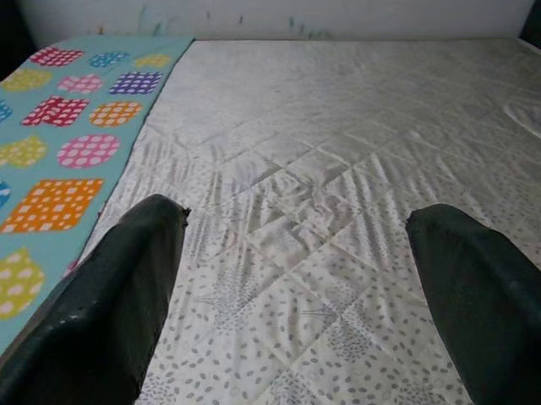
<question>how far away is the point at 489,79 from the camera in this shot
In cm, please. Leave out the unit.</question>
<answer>97.1</answer>
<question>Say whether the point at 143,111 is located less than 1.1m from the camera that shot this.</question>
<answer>Yep.</answer>
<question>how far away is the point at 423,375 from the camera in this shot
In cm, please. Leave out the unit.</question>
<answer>38.3</answer>
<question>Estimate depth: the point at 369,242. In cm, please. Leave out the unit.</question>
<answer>52.8</answer>
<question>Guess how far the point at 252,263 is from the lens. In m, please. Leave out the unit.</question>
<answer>0.499</answer>
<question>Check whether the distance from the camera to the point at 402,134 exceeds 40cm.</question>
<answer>Yep.</answer>
